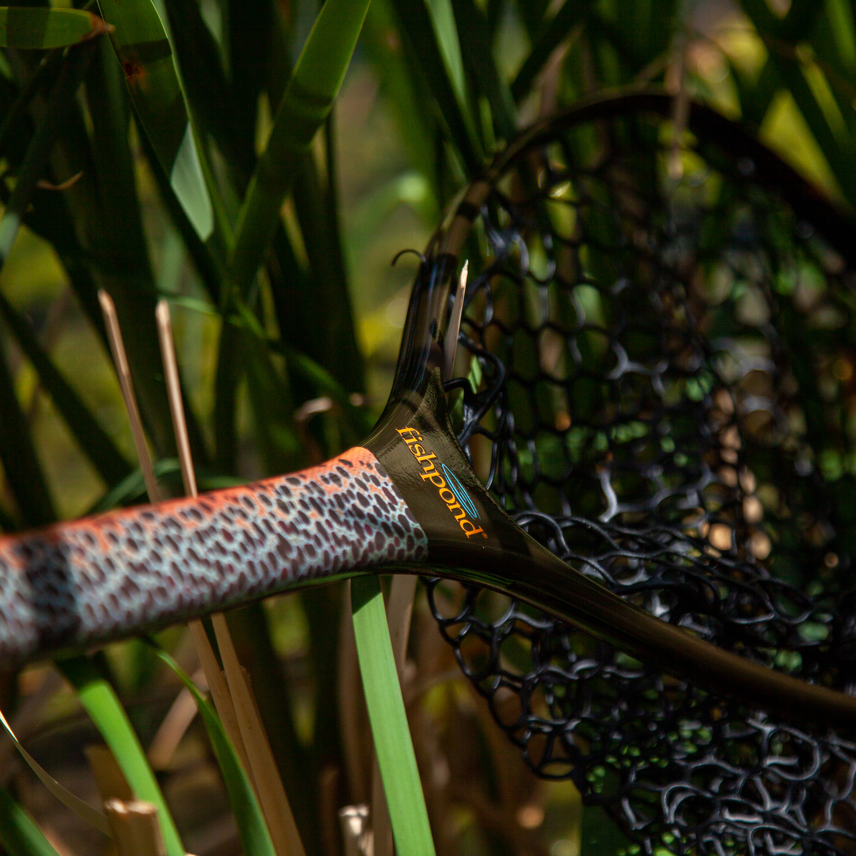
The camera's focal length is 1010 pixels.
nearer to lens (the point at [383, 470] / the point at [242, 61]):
The point at [383, 470].
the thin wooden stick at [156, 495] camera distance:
14.1 inches.
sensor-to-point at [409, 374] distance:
14.6 inches.
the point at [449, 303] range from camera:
15.6 inches.
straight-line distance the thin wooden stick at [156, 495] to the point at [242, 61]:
8.2 inches.
